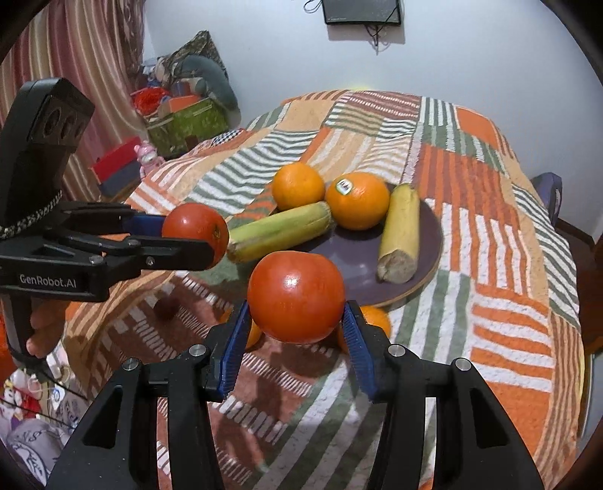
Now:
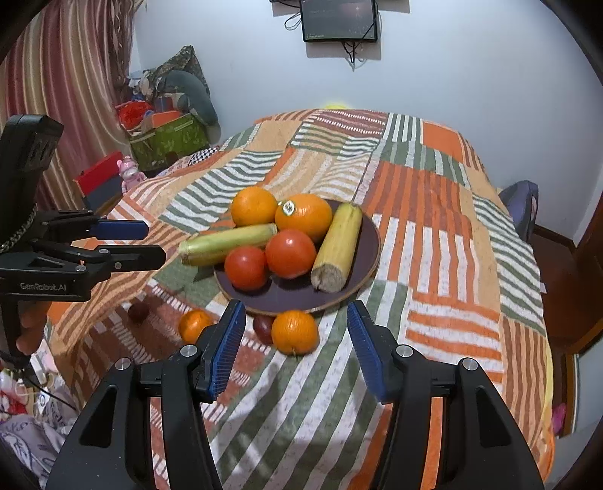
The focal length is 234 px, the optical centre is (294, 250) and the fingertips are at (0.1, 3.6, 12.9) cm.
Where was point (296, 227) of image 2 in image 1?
[353, 209]
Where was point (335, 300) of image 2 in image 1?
[404, 293]
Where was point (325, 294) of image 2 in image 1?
[391, 286]
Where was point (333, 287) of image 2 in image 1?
[401, 277]
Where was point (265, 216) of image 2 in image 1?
[312, 195]
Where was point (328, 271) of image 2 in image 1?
[397, 259]
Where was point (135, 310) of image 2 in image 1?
[162, 306]
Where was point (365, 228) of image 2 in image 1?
[424, 212]
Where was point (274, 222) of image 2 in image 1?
[326, 203]
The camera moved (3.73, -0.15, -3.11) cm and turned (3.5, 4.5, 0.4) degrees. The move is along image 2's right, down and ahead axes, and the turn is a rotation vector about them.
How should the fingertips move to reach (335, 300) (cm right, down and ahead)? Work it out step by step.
Match in image 1: (404, 293)
Lens distortion: too large to triangulate
Estimated depth ~ 19.9 cm
Right of the camera ~ 3.6 cm
Down from the camera ~ 4.4 cm
From the fingertips = (right, down, depth) - fingertips = (3.6, 4.4, 19.9) - (0.1, 3.6, 12.9) = (3.5, 0.8, 7.0) cm
Between the fingers? no
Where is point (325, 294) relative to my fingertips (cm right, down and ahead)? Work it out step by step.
Match in image 1: (391, 286)
Lens distortion: too large to triangulate
Estimated depth ~ 21.6 cm
Right of the camera = (x - centre x) * depth / focal length = (325 - 294) * 21.6 / 234 = 2.9 cm
Down from the camera = (y - centre y) * depth / focal length = (294 - 250) * 21.6 / 234 = 4.1 cm
From the fingertips = (right, down, depth) - fingertips = (2.9, 4.1, 21.6) - (0.1, 3.6, 12.9) = (2.8, 0.5, 8.7) cm
Between the fingers? no
